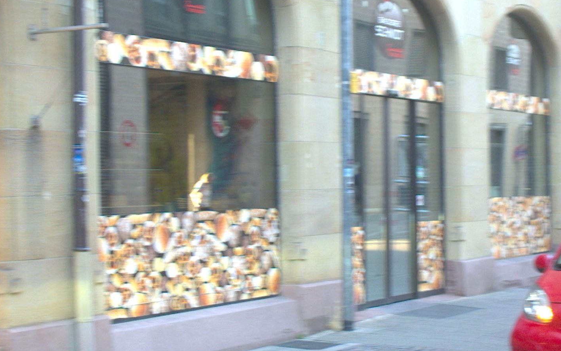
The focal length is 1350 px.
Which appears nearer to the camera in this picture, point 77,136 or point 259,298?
point 77,136

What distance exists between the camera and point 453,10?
51.5ft

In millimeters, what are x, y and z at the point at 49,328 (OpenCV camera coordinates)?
(-1573, 1035, 9160)

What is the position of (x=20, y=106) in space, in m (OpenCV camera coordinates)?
(-1.73, -0.46, 8.93)

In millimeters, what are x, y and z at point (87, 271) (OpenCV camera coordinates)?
(-1350, 669, 9404)

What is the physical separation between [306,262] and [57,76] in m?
3.97

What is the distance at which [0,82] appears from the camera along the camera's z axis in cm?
896

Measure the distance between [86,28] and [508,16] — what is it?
8810mm

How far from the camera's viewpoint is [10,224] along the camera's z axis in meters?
8.95

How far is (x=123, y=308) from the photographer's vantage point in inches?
403

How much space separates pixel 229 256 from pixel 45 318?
2726 mm

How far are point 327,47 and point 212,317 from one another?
9.87 feet

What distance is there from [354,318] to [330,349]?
3.61 feet

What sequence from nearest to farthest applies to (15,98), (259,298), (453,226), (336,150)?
(15,98)
(259,298)
(336,150)
(453,226)

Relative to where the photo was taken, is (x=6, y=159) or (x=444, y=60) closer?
(x=6, y=159)

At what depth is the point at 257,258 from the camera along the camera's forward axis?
39.4 ft

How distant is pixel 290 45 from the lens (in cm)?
1255

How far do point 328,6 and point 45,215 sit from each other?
458 cm

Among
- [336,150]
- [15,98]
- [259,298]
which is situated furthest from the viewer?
[336,150]

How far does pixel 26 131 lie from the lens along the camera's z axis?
8.93 meters

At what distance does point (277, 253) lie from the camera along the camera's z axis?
12329mm

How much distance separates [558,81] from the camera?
19793 millimetres

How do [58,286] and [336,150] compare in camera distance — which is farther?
[336,150]
